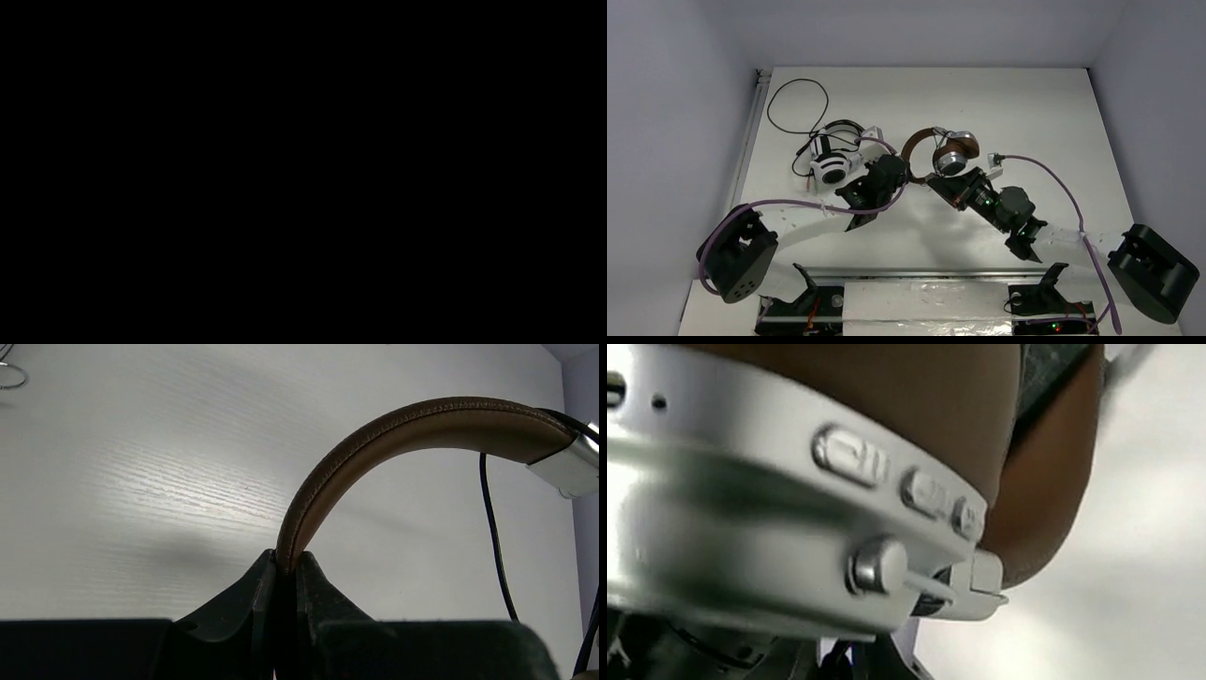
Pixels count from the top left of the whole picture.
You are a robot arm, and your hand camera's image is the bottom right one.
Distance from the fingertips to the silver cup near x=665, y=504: 7.9 cm.
